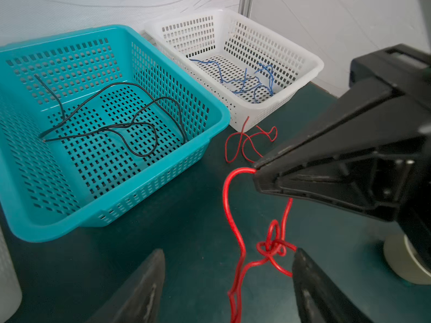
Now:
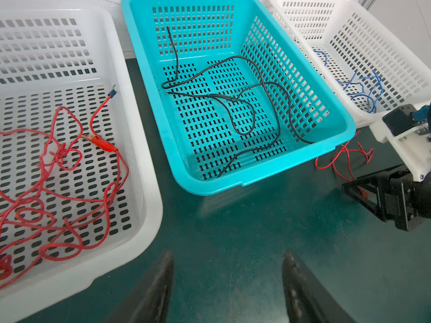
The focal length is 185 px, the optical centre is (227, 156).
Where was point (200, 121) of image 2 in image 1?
[96, 157]
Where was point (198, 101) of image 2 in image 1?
[92, 138]
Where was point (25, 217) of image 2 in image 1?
out of view
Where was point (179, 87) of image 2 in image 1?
[69, 131]
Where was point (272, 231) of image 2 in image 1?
[187, 241]
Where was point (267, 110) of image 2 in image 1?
[170, 124]
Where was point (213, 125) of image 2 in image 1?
[111, 157]
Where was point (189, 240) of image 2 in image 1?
[91, 290]
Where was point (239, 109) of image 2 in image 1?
[139, 132]
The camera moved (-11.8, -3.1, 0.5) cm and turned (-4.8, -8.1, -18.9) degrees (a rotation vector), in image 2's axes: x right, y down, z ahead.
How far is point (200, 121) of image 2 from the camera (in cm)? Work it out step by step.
Same point in image 1: (96, 157)
Lens distortion: small
With the camera's turn undone = (96, 157) rotated by (4.8, 8.1, 18.9) degrees = (139, 107)
Disparity in x = 139 - 200 = -61 px
Pixels from centre = 139 - 227 = -88 px
Depth = (focal length · move right - pixels from centre · move ahead) / disparity = (185 · (-11.8) - (-88) · 0.5) / (-61) = (-2183 - (-44)) / (-61) = -2139 / (-61) = 35.1 cm
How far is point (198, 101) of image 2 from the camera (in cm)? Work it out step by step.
Same point in image 1: (92, 138)
Lens distortion: small
With the camera's turn undone = (92, 138) rotated by (4.8, 8.1, 18.9) degrees = (140, 88)
Disparity in x = 140 - 198 = -58 px
Pixels from centre = 140 - 227 = -87 px
Depth = (focal length · move right - pixels from centre · move ahead) / disparity = (185 · (-11.8) - (-87) · 0.5) / (-58) = (-2183 - (-43.5)) / (-58) = -2139.5 / (-58) = 36.9 cm
